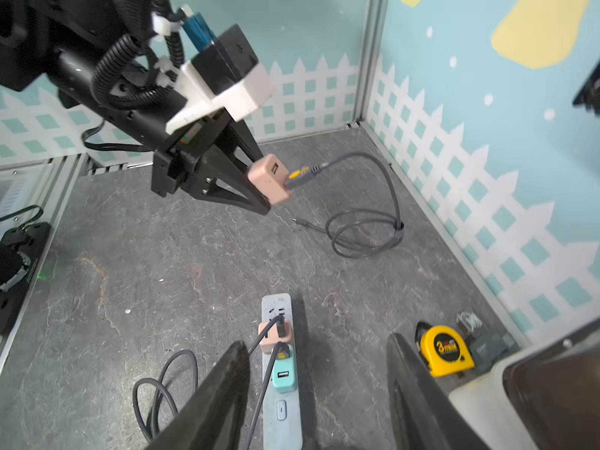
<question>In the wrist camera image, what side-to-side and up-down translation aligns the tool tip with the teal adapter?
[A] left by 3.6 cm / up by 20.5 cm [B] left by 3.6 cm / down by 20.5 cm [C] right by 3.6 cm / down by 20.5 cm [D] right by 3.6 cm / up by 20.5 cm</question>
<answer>B</answer>
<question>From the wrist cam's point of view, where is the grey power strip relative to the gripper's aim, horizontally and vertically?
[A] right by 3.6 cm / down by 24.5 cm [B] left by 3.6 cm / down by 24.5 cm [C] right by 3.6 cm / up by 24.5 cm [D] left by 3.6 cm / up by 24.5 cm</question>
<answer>B</answer>
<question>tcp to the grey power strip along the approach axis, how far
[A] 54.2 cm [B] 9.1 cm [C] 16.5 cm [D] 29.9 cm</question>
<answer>B</answer>
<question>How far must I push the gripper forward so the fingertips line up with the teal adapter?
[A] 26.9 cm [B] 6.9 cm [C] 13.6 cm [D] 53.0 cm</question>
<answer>C</answer>
